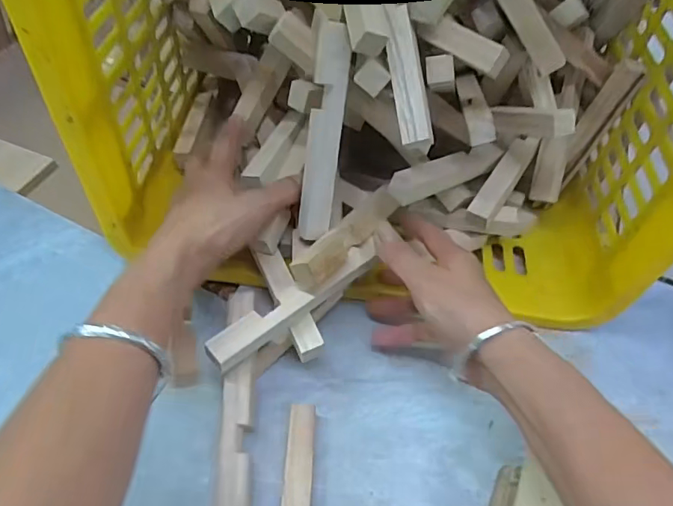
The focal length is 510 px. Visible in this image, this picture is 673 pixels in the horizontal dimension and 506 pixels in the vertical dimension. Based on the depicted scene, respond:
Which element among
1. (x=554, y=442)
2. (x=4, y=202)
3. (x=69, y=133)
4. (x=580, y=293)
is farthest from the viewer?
(x=4, y=202)

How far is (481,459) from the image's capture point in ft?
1.205

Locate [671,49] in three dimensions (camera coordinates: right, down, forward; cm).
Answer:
(24.2, -14.7, 37.1)

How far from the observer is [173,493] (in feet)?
1.102

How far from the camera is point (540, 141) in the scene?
453 mm

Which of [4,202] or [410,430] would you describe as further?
[4,202]

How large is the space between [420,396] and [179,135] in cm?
31.7

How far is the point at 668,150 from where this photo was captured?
14.18 inches

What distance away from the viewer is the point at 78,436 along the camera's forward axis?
0.216 metres

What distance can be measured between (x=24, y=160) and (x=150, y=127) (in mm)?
206

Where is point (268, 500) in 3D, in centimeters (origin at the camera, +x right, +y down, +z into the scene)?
(-4.5, 16.3, 34.0)

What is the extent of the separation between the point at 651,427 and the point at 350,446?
0.231 meters

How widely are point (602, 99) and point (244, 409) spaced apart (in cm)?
37.0

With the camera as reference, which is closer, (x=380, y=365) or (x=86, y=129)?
(x=86, y=129)

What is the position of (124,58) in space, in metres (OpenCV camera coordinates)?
(-0.152, -0.139, 0.369)

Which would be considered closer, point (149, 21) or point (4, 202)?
point (149, 21)

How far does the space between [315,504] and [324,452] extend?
0.034 metres

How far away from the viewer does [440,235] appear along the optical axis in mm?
369

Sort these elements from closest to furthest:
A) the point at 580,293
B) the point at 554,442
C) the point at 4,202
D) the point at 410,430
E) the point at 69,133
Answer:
the point at 554,442
the point at 69,133
the point at 410,430
the point at 580,293
the point at 4,202

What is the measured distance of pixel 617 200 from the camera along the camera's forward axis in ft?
1.351

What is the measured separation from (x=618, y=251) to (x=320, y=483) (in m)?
0.283

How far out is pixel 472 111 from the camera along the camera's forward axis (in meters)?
0.371

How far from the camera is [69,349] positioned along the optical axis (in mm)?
252
